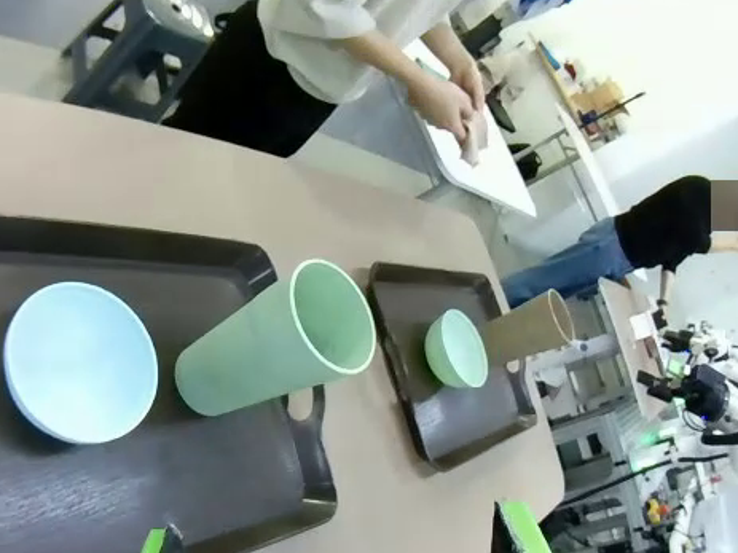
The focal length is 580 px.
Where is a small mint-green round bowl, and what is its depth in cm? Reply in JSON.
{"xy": [456, 354], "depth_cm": 79.5}
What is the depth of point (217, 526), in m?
0.498
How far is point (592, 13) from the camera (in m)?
3.467
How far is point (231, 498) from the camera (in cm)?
52.4
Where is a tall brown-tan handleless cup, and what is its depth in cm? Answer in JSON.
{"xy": [537, 327], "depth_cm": 78.8}
